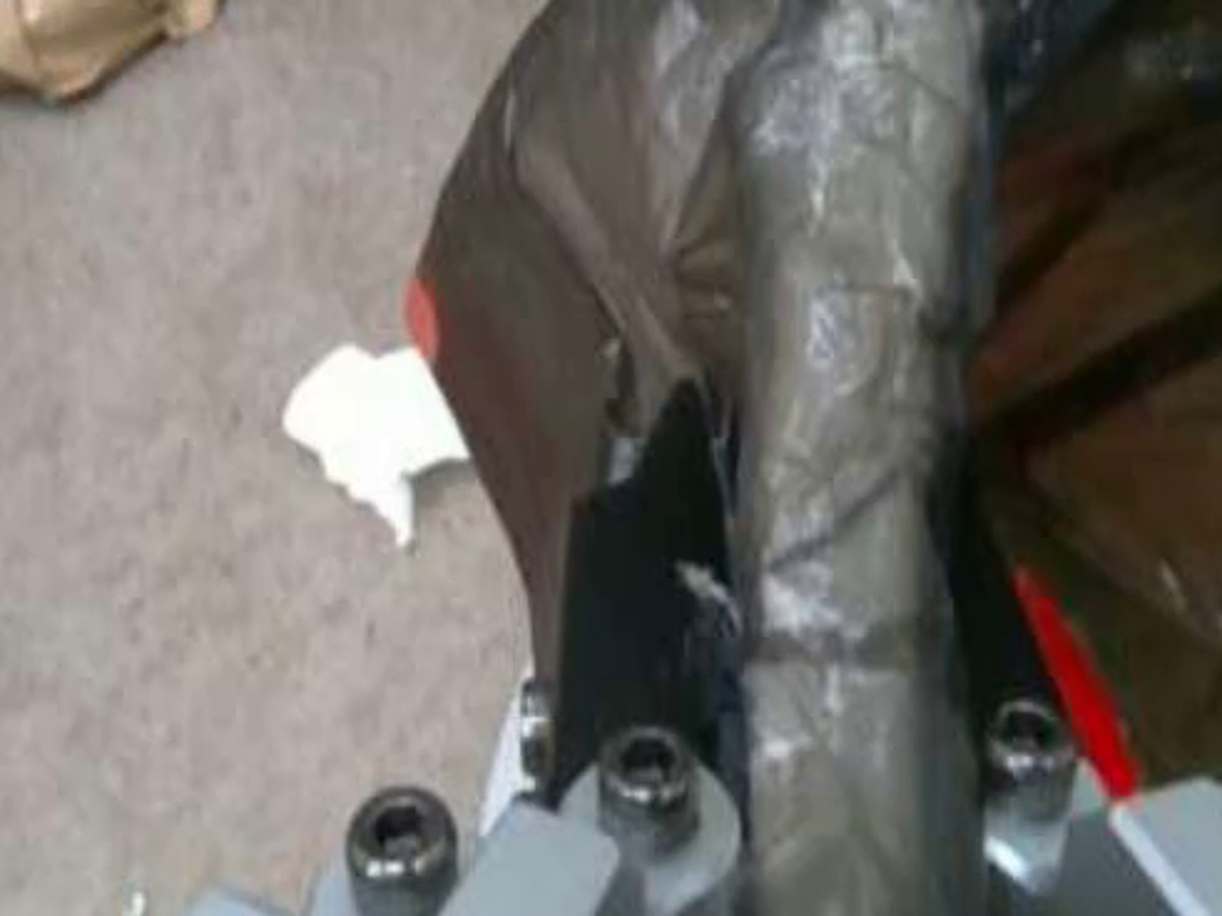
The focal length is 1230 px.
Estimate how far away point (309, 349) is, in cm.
71.5
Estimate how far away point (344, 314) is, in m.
0.73
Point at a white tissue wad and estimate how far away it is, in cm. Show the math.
Pixel: (379, 434)
Edges: (318, 360), (429, 471)
Size in the image = sqrt((429 - 318)**2 + (471 - 360)**2) = 157 px
Physical size ~ 8.1 cm
Distance from the camera = focal length * physical size / size in the image = 1230 * 8.1 / 157 = 63.5 cm
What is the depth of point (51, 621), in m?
0.62
